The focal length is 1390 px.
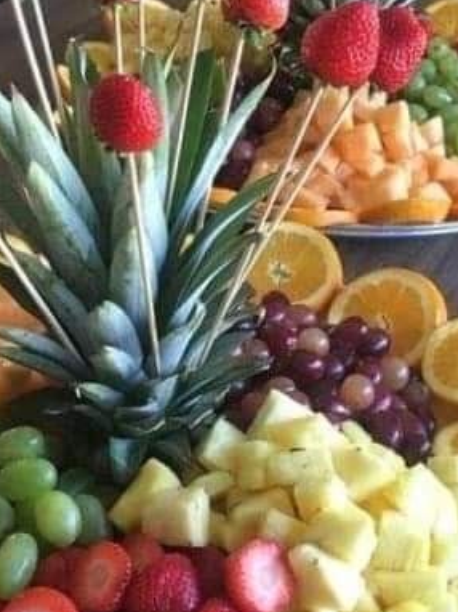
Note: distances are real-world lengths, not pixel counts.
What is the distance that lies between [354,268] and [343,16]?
0.49m

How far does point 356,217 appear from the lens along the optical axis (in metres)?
1.32

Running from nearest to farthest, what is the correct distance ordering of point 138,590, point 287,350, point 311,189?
point 138,590 < point 287,350 < point 311,189

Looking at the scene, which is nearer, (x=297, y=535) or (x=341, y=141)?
(x=297, y=535)

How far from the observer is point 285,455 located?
845 mm

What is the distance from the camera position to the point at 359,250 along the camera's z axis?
1307 millimetres

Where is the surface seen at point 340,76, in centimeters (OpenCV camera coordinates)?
(6, -13, 81)

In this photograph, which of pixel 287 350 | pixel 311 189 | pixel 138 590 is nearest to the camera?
pixel 138 590

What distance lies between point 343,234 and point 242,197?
41 cm

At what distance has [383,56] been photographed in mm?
866

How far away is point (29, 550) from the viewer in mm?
798

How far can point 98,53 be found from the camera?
5.12ft

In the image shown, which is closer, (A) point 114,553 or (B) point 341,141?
(A) point 114,553

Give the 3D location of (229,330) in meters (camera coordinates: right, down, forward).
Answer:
(0.00, 0.02, 0.96)

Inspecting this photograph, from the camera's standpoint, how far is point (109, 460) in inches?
35.2

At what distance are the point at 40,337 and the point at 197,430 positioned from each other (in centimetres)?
13

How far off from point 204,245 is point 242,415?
0.13m

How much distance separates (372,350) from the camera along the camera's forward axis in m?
1.05

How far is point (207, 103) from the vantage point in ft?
3.05

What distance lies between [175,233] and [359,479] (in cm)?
20

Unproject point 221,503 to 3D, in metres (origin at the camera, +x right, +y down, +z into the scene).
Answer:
(0.00, 0.12, 0.86)

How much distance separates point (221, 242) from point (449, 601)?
26 centimetres
